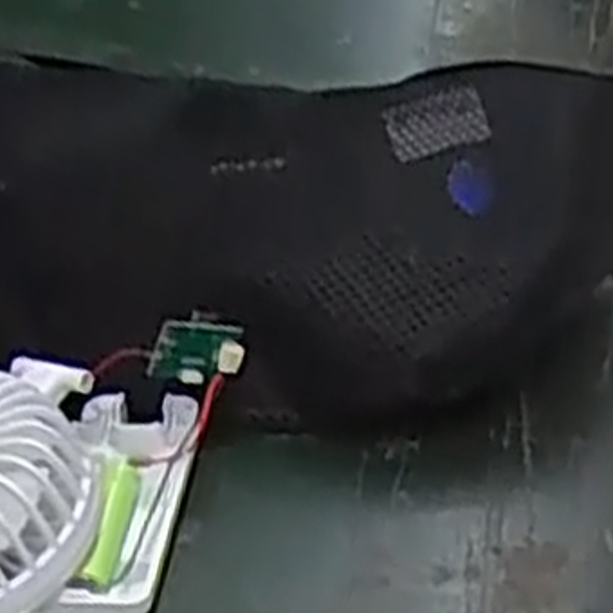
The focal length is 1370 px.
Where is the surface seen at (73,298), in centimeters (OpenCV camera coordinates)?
(-8.2, -0.2, 48.9)

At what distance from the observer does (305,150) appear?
19.75 inches

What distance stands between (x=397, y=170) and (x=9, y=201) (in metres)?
0.141

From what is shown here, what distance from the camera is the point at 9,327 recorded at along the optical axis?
501 millimetres

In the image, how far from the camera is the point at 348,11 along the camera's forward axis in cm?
85.7

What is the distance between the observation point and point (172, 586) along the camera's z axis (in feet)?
1.420

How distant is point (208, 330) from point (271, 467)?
0.199ft

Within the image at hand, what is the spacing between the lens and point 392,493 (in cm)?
46.7

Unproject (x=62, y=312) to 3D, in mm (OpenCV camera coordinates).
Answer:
(-86, 3, 491)

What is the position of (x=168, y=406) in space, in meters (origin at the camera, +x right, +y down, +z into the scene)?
(-0.048, 0.035, 0.477)

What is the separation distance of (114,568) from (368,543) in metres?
0.084

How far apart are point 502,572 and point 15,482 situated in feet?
0.510

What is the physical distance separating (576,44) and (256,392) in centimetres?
34.0

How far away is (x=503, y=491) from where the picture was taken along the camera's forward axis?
18.56 inches

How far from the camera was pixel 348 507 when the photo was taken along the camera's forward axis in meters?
0.465

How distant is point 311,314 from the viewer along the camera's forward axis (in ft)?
1.535

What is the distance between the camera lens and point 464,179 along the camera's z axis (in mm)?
491

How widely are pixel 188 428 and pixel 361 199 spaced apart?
0.332ft
